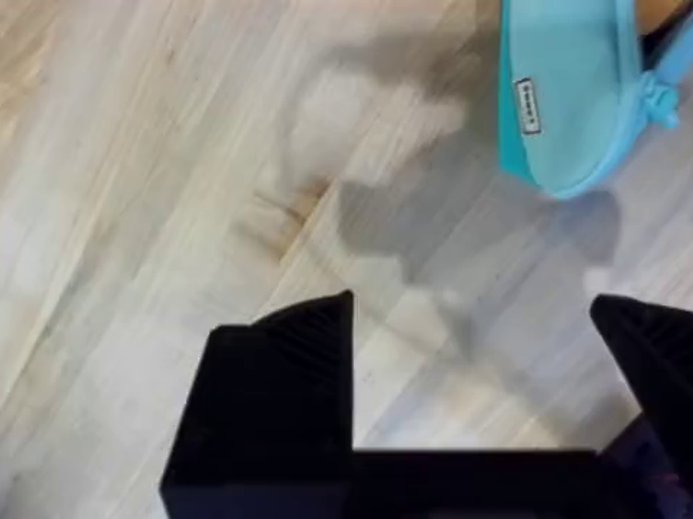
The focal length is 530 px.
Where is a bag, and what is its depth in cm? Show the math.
Position in the image: (569, 101)
Edges: (499, 96), (676, 101)
Size in pixels = sqrt((676 - 499)**2 + (101 - 96)**2) = 177 px
Real size ~ 10.3 cm
Depth = focal length * real size / size in pixels = 530 * 10.3 / 177 = 30.8 cm
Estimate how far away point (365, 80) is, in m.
0.362
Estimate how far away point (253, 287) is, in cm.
41.3
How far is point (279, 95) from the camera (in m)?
0.373
